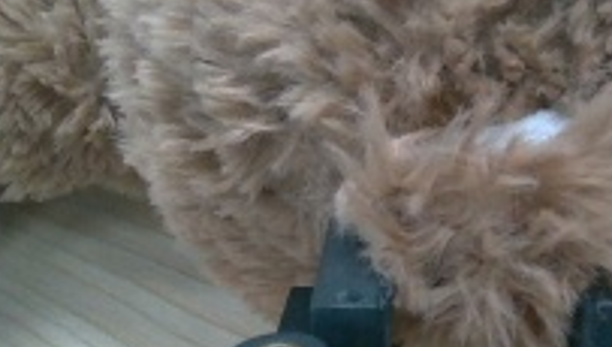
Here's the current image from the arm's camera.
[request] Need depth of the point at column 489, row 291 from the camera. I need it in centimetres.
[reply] 7.4
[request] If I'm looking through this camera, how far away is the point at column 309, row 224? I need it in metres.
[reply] 0.091
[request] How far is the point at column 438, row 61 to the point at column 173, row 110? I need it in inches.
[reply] 1.5
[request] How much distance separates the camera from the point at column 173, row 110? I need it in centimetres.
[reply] 9.5
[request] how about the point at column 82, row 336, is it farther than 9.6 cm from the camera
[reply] Yes.
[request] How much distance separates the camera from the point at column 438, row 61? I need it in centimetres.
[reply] 8.0
